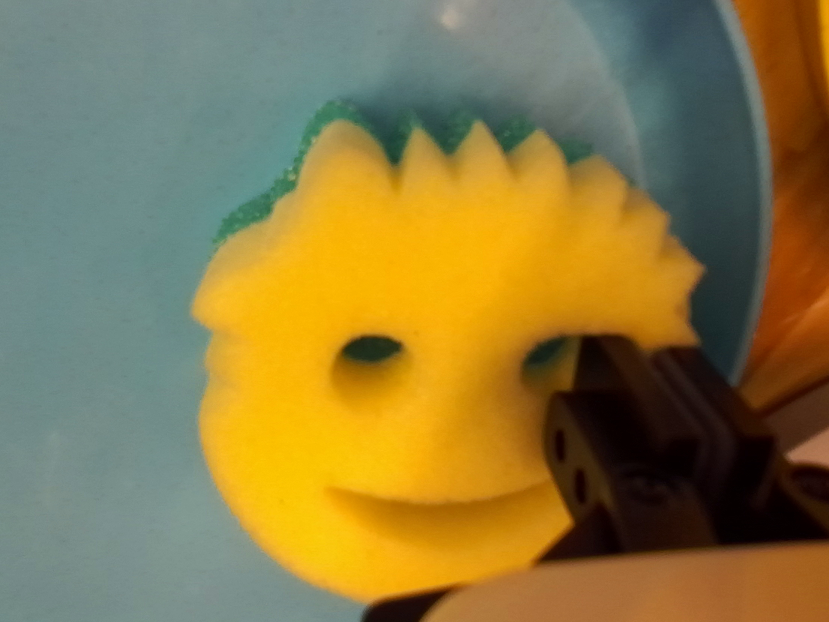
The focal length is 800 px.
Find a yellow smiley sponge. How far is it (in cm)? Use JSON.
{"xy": [408, 271], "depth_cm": 13.7}
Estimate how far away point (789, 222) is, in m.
0.20
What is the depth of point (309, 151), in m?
0.14
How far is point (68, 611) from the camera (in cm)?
22.6
